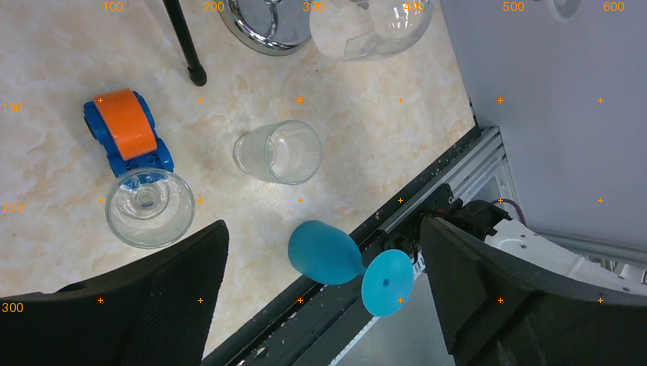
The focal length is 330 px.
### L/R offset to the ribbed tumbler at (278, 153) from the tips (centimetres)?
left: 5.1 cm

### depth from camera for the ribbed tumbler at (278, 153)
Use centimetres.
33.5 cm

